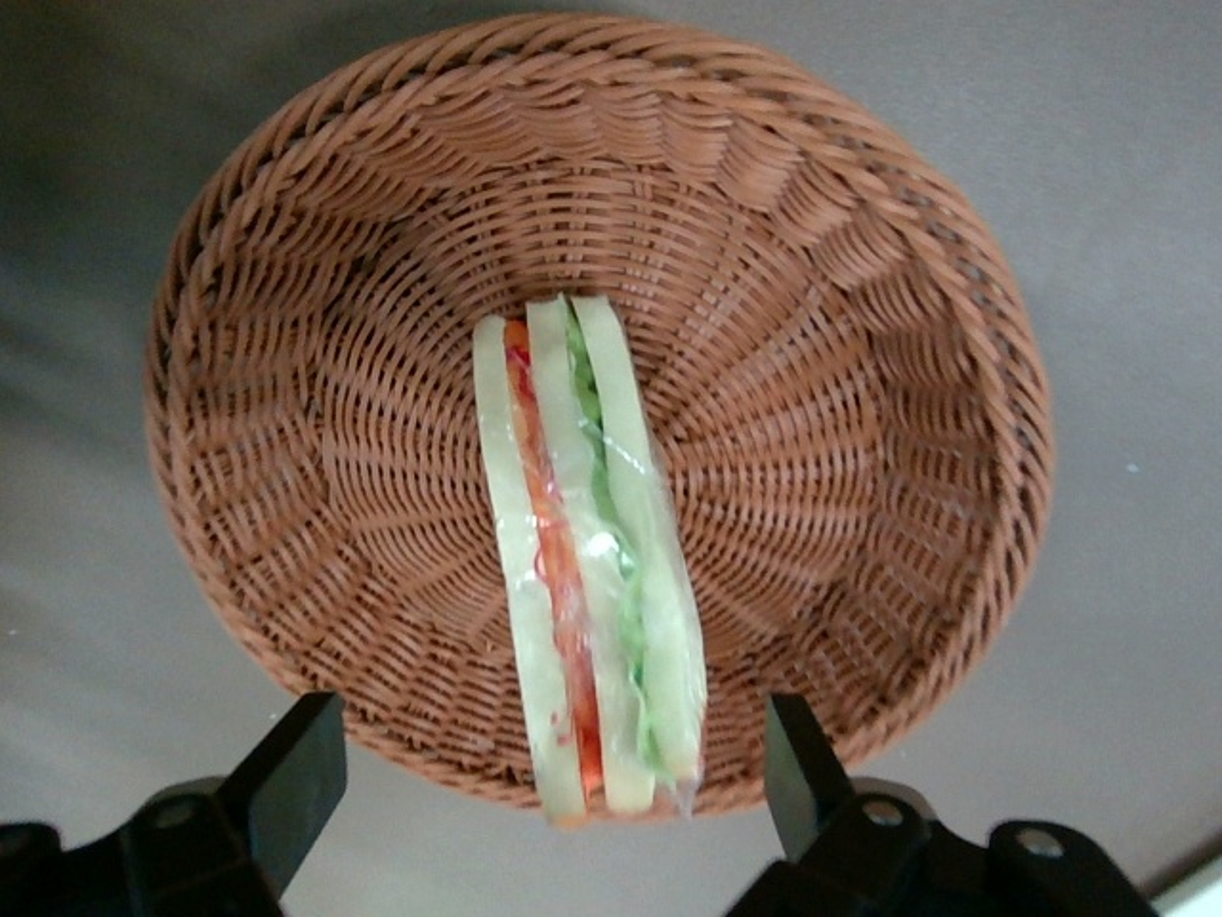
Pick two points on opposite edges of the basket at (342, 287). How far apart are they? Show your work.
Physical span ~ 27.7 cm
Opposite edges: (147, 398), (1049, 426)
Span in pixels = sqrt((1049 - 147)**2 + (426 - 398)**2) = 902 px
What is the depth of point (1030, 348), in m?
0.202
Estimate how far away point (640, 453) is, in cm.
22.0
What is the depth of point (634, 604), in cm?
20.8
